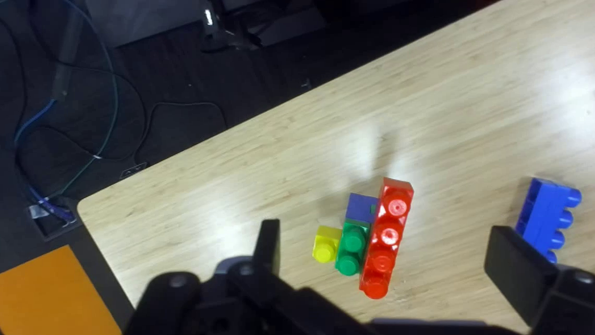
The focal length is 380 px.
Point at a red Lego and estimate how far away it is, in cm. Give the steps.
Pixel: (397, 192)
Endpoints: (370, 297), (399, 181)
Size in the image = sqrt((399 - 370)**2 + (297 - 181)**2) = 120 px
True size ~ 13.7 cm
Depth = focal length * true size / size in the image = 380 * 13.7 / 120 = 43.4 cm
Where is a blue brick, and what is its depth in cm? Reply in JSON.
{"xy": [545, 217], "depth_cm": 52.0}
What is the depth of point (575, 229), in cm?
55.2
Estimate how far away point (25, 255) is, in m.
1.799
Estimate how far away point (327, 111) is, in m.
0.549
